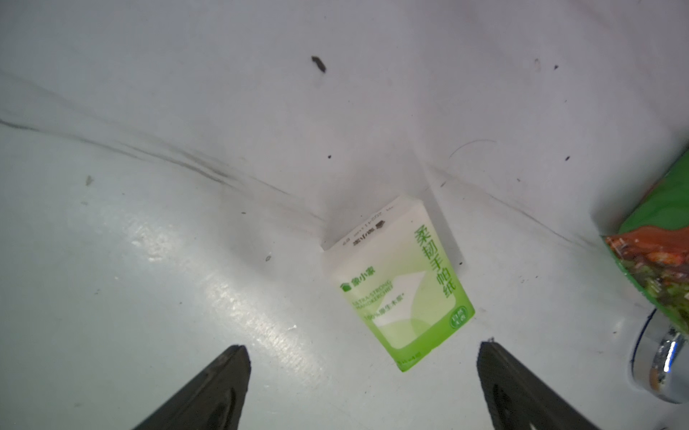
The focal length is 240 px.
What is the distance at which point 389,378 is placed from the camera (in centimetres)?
16.1

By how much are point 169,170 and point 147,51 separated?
1.57 inches

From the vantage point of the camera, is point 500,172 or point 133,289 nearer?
point 133,289

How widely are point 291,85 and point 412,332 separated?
0.397ft

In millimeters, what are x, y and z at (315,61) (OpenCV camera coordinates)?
(-12, -61, 104)

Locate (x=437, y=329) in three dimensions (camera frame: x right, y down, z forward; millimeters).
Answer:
(48, 55, 123)

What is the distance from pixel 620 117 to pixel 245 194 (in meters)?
0.232

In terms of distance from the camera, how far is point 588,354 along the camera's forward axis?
20.7 centimetres

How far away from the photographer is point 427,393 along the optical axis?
17.4cm

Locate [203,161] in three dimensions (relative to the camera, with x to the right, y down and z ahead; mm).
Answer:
(-59, -21, 105)

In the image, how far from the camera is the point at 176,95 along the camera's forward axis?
0.097 meters

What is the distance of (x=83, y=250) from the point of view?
104mm

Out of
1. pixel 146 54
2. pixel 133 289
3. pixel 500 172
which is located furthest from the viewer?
pixel 500 172

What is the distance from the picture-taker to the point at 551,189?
0.150 meters

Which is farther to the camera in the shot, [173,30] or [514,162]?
[514,162]

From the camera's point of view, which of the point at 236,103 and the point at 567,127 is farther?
the point at 567,127

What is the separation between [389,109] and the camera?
11.6 cm

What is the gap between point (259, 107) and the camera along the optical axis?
10.4 cm

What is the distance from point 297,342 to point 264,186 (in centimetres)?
8.4

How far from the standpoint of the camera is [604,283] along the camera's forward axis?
186 millimetres

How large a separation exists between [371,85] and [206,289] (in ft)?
0.393

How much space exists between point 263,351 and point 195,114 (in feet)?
0.376

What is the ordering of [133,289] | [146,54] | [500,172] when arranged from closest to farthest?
[146,54] < [133,289] < [500,172]
